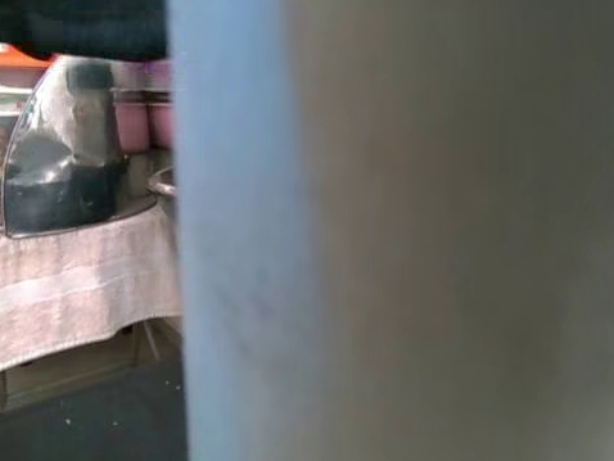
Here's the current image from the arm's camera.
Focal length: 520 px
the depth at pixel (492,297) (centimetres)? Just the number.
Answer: 6.8
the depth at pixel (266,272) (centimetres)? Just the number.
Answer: 6.9
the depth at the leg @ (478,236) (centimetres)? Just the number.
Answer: 6.6
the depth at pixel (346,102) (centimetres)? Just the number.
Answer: 6.0
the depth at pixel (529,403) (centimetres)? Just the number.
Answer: 7.3
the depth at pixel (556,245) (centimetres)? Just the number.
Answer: 6.4
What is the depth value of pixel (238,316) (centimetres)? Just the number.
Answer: 7.3
